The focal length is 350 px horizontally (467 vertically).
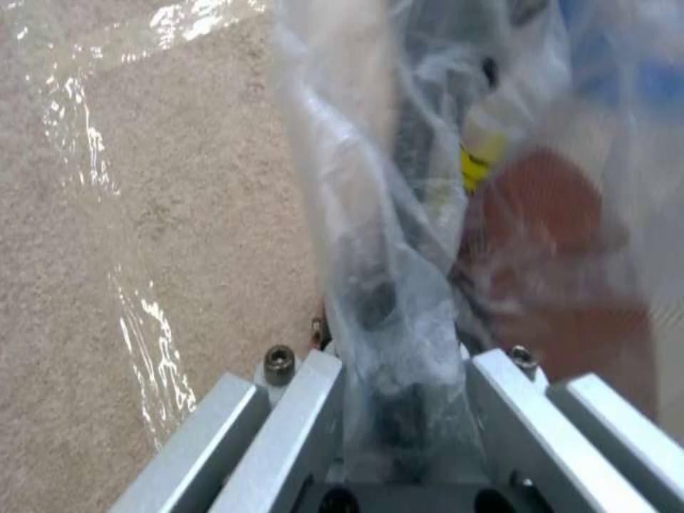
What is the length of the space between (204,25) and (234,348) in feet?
0.907

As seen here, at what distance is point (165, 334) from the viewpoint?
0.308 meters

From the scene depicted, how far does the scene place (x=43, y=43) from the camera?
350 mm

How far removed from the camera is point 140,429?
28.7 cm

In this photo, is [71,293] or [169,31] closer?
[71,293]

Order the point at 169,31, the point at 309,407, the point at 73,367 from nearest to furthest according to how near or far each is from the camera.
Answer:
the point at 309,407 < the point at 73,367 < the point at 169,31

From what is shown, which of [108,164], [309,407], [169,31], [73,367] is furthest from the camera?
[169,31]

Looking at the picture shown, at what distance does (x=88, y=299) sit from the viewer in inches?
11.89

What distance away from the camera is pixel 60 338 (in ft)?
0.954

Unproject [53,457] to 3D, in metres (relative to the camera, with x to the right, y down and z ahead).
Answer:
(-0.227, 0.119, 0.271)

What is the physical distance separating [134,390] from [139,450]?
0.122 ft

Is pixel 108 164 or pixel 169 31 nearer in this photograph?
pixel 108 164

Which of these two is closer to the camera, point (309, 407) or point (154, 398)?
point (309, 407)

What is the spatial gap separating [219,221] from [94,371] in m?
0.141

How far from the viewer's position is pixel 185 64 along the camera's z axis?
14.84 inches

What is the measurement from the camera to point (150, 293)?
313mm

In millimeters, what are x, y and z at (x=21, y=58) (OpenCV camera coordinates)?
(-317, -145, 342)

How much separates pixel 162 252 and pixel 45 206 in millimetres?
107

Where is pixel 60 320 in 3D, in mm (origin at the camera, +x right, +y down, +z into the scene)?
(-241, 42, 294)

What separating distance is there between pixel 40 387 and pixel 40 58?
0.797 ft

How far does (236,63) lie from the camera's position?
1.282 ft

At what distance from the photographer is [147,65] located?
0.368 metres

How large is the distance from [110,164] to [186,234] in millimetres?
90
